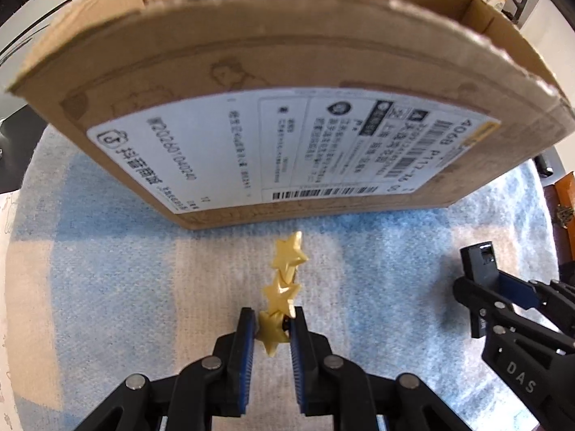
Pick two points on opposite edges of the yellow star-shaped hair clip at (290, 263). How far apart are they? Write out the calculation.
Physical size ≈ 1.9 cm
Opposite edges: (284, 239), (294, 278)
Size in the image = √((294 - 284)² + (278 - 239)²) = 40 px
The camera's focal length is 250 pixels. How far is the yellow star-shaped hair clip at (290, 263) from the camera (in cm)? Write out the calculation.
Depth = focal length × physical size / size in the image = 250 × 1.9 / 40 = 11.9 cm
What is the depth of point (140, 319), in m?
0.133
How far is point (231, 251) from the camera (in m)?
0.145
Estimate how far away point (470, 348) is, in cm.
13.6
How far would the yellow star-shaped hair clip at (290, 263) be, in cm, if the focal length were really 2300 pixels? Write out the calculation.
Depth = focal length × physical size / size in the image = 2300 × 1.9 / 40 = 109.2 cm
